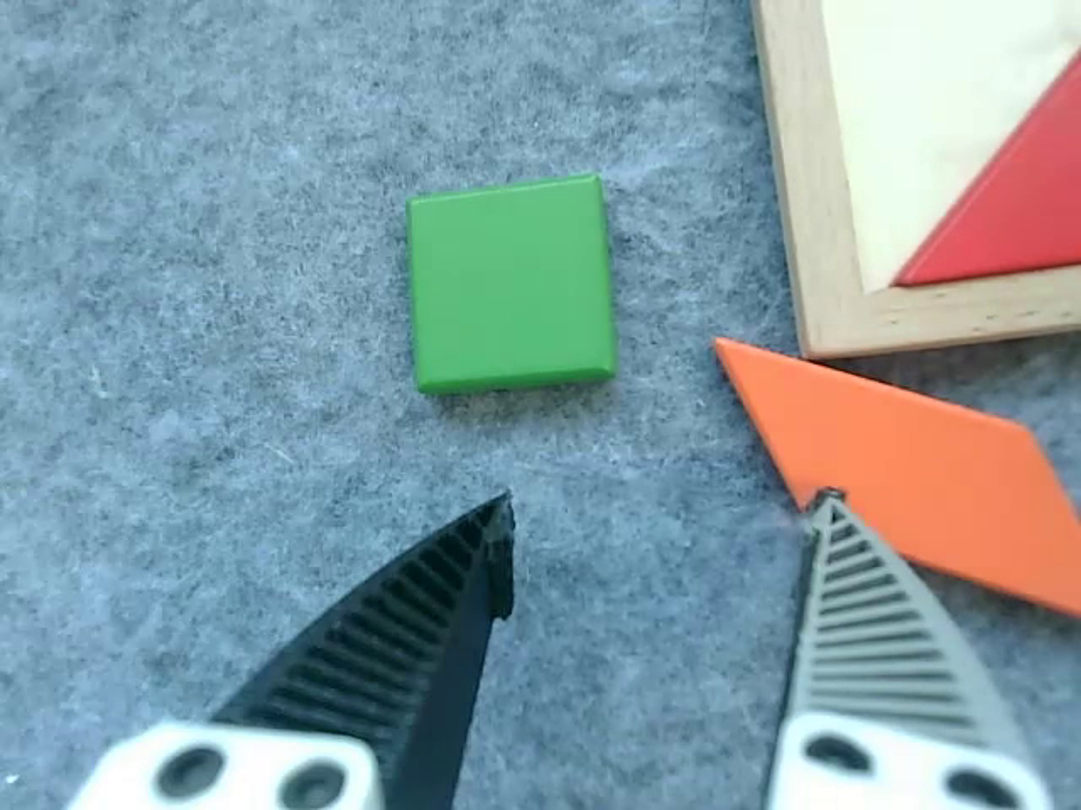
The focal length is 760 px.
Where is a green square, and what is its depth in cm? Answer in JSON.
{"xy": [510, 280], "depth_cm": 12.9}
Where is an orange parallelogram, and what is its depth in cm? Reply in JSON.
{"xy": [921, 481], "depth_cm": 11.7}
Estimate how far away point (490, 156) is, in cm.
14.1
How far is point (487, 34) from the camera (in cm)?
14.3
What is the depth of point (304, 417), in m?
0.141
